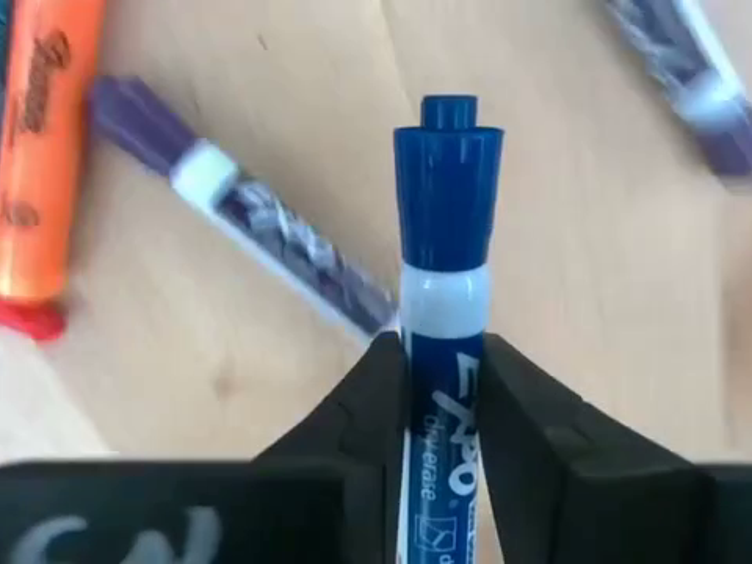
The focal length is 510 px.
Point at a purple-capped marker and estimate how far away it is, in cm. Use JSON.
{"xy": [135, 119], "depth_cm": 13.1}
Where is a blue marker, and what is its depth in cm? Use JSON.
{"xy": [448, 149], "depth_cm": 7.7}
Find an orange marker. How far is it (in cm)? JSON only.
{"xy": [55, 24], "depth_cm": 11.7}
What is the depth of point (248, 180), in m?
0.143
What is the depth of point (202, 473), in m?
0.034
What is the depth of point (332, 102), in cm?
14.6
